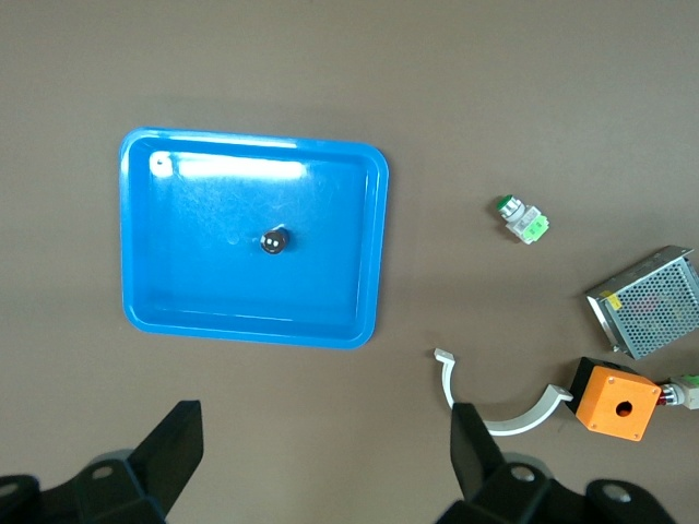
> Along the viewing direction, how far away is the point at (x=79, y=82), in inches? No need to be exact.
21 in
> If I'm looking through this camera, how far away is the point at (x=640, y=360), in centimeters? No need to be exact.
58 cm
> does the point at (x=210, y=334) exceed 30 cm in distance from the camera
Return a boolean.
True
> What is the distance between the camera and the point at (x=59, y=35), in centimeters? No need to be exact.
52 cm
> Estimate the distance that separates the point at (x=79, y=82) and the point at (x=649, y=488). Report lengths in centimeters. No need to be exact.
97 cm
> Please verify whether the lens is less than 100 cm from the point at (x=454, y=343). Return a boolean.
True
